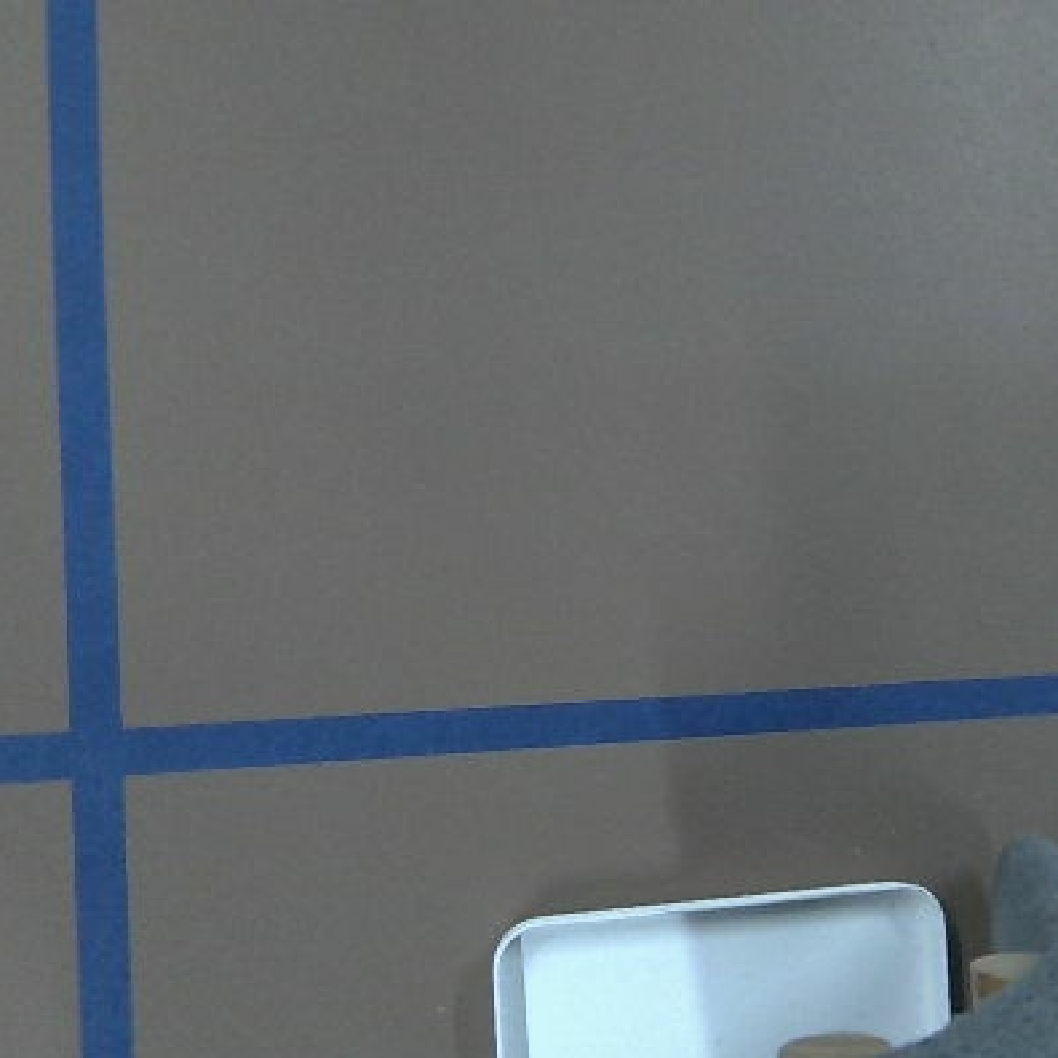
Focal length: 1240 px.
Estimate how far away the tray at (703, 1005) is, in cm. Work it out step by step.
Actual size ≈ 10.8 cm
Opposite edges: (496, 1043), (944, 919)
Size in pixels = √((944 - 496)² + (1043 - 919)²) = 465 px
Depth = focal length · actual size / size in pixels = 1240 · 10.8 / 465 = 28.8 cm
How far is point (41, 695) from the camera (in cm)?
25.8
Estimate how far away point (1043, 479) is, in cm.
31.4
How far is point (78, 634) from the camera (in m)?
0.260
